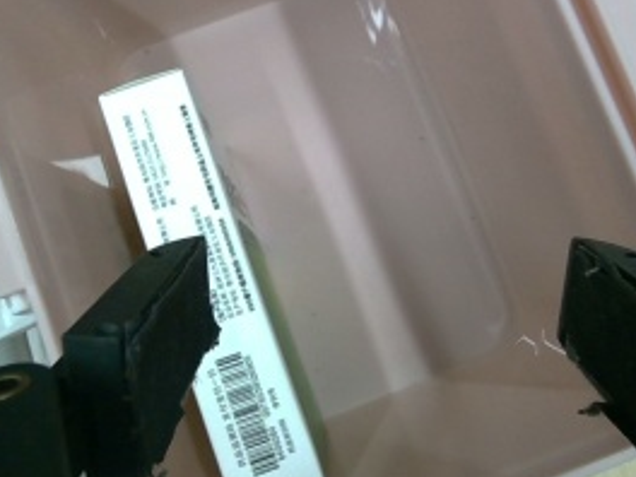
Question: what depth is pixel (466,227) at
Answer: 10.1 in

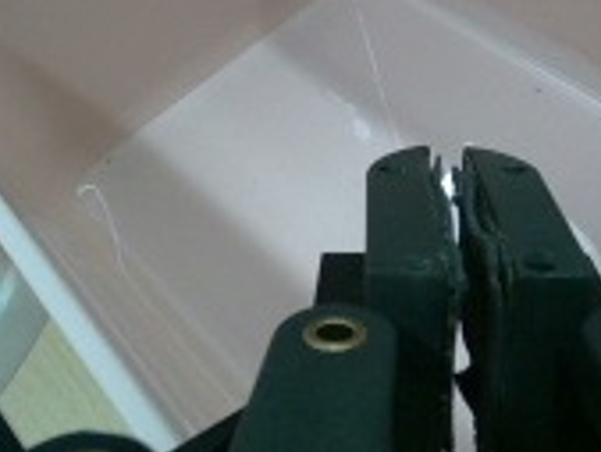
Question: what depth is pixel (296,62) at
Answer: 10.7 in

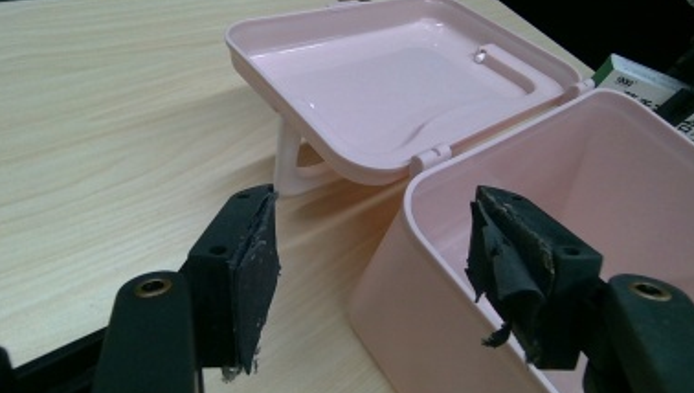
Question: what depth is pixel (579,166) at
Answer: 12.0 in

